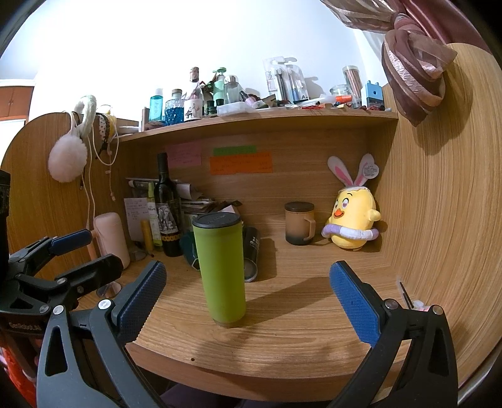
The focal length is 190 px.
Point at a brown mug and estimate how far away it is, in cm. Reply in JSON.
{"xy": [300, 222], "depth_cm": 53.9}
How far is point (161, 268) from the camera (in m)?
0.100
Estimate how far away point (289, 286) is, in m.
0.377
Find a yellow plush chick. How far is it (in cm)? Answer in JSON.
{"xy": [354, 210], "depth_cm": 45.2}
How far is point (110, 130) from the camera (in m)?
0.421
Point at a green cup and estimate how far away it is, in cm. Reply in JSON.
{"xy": [216, 231], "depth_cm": 22.8}
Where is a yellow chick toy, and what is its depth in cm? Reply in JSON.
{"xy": [349, 224], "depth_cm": 45.3}
